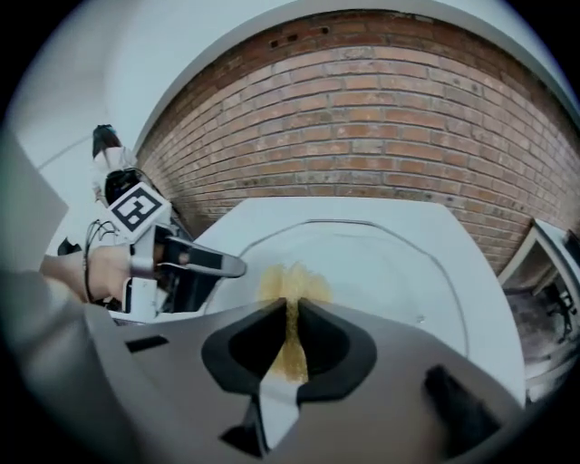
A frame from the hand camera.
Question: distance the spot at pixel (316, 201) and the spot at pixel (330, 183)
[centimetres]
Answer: My estimate is 15.5 centimetres.

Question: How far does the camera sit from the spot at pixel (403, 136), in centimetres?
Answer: Around 34.3 centimetres.

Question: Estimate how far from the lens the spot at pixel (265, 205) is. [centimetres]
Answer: The camera is 53.7 centimetres from the spot at pixel (265, 205).

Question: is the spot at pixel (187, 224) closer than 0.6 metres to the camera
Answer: Nope

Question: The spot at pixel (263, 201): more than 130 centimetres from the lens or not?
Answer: Nope

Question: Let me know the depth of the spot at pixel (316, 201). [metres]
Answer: The camera is 0.482 metres from the spot at pixel (316, 201).

